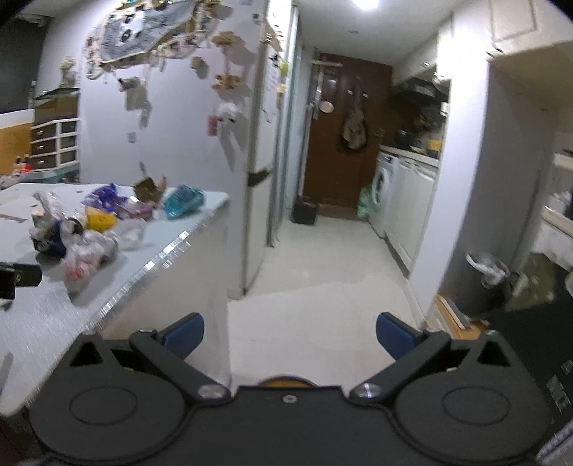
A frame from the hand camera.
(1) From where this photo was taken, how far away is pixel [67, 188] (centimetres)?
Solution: 67.1 centimetres
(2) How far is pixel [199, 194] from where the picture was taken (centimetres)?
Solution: 52.6 centimetres
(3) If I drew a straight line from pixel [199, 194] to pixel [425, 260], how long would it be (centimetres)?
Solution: 138.0 centimetres
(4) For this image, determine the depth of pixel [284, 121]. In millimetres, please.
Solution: 1760 millimetres
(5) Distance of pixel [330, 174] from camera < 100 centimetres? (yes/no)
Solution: no
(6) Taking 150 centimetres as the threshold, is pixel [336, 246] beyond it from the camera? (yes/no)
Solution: yes
